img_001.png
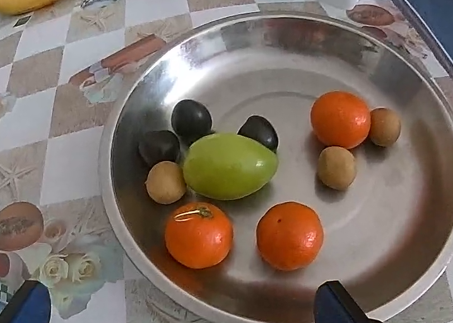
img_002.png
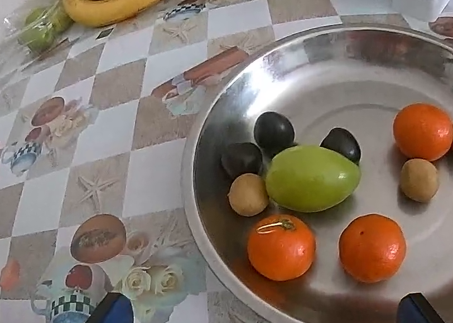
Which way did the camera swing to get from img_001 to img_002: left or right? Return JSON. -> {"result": "left"}
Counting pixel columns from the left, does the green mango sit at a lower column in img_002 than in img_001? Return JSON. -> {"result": "no"}
